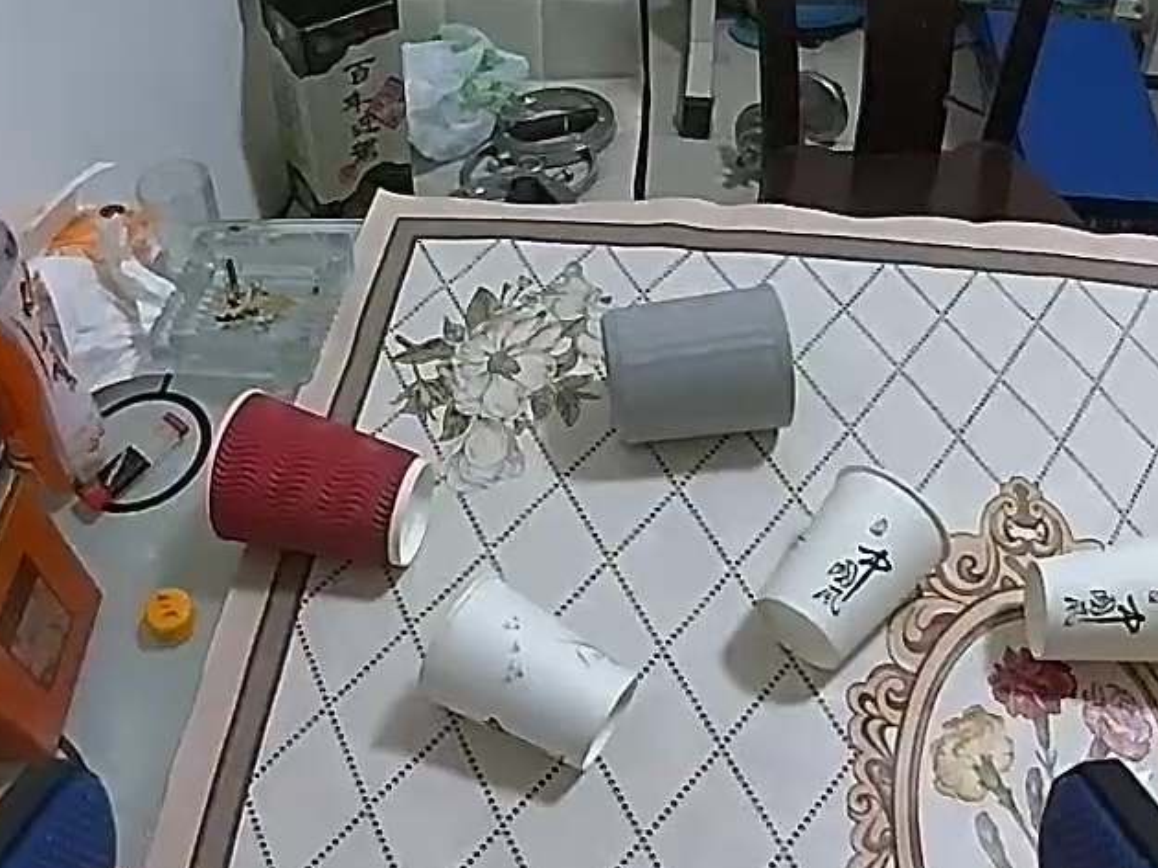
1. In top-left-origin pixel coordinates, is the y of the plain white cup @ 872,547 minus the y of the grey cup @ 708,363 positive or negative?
positive
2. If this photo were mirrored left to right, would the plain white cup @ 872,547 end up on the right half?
no
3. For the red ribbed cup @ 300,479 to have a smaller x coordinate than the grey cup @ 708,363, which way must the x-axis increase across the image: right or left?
right
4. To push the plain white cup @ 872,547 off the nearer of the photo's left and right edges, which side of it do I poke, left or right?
left
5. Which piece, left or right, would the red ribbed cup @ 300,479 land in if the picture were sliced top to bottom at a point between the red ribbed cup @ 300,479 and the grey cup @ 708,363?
left
